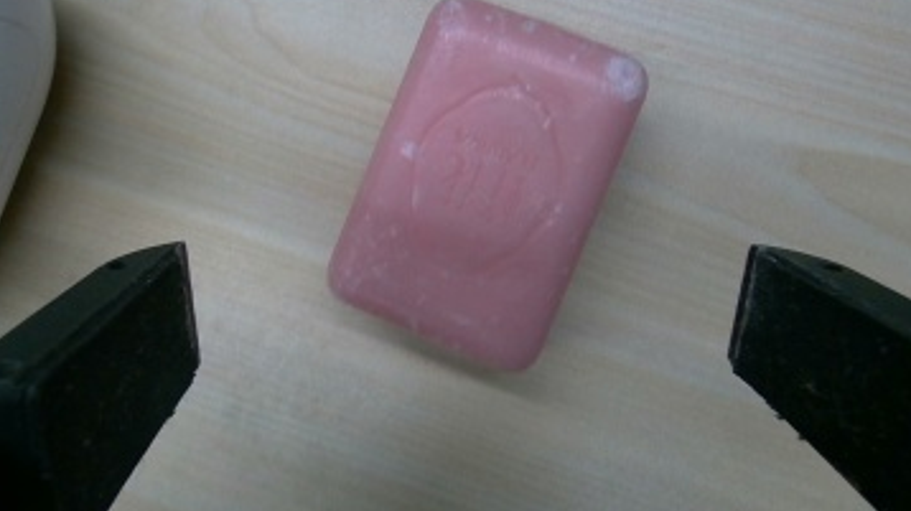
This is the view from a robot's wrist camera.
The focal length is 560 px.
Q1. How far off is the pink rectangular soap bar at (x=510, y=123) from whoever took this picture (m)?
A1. 0.119 metres

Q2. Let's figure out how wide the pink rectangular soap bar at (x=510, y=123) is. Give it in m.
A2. 0.049 metres

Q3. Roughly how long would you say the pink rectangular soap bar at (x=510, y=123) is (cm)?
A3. 7.4 centimetres

